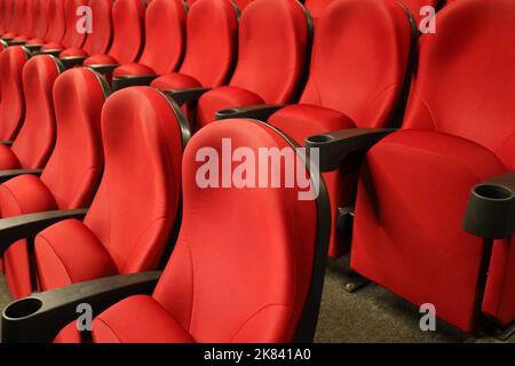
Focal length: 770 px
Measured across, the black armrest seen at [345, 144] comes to 9cm.
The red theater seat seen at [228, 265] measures 56cm across.
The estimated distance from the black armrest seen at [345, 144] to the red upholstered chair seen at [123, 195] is 75cm.
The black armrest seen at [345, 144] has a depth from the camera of 260cm.
